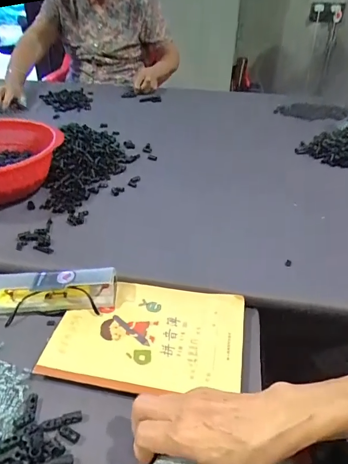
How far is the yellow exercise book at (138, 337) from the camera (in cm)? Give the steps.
Endpoints: (39, 357), (242, 380)
Physical size ≈ 23.0 cm
Apparent size = √((242 - 39)² + (380 - 357)²) = 204 px
Focal length ≈ 370 px
Distance = focal length × physical size / apparent size = 370 × 23.0 / 204 = 41.7 cm
